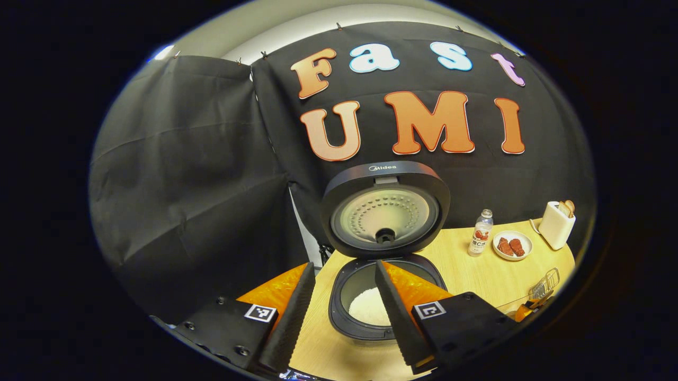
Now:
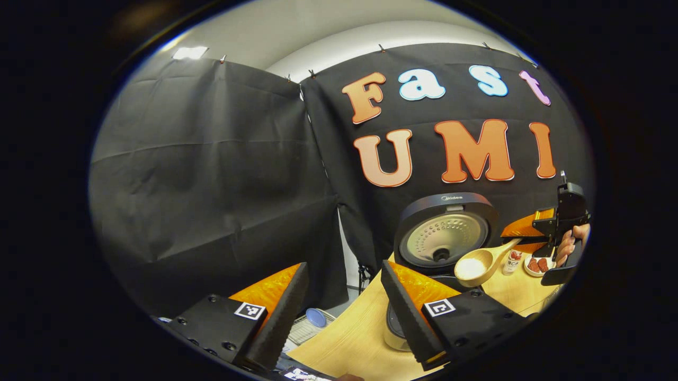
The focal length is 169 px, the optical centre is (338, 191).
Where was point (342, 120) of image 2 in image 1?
[289, 96]
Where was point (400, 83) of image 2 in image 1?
[351, 57]
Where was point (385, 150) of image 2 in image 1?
[332, 123]
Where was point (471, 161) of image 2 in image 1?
[425, 132]
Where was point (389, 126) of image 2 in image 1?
[336, 98]
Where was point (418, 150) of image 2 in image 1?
[367, 121]
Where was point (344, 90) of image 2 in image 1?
[293, 67]
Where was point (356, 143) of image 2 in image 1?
[302, 118]
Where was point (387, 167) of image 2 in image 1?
[335, 140]
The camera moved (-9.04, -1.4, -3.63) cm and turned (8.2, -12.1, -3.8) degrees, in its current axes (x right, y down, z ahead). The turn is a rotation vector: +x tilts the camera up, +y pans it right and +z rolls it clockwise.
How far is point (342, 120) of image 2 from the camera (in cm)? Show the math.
Match in image 1: (289, 96)
Lens distortion: too large to triangulate
Depth ~ 98.9 cm
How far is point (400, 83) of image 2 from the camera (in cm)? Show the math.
Match in image 1: (351, 57)
Lens distortion: too large to triangulate
Depth ~ 69.6 cm
